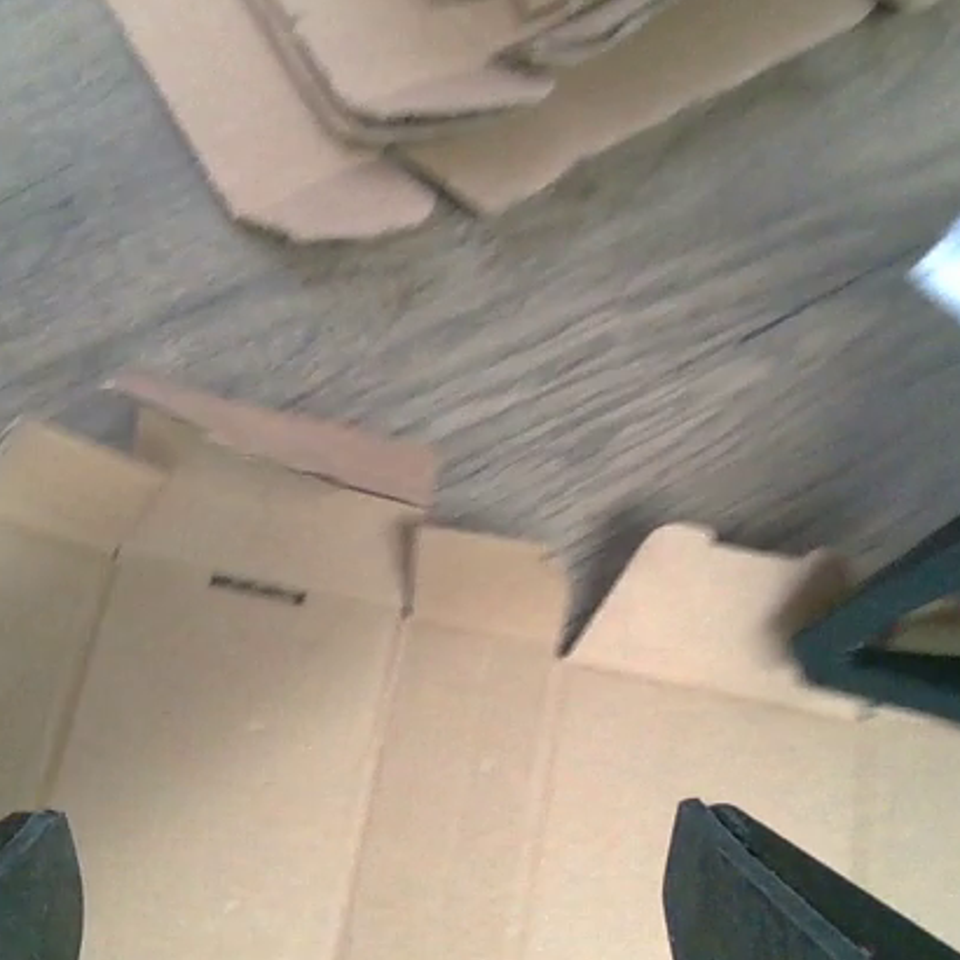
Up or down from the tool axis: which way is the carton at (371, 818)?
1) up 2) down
2)
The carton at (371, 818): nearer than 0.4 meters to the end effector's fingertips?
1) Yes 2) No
1)
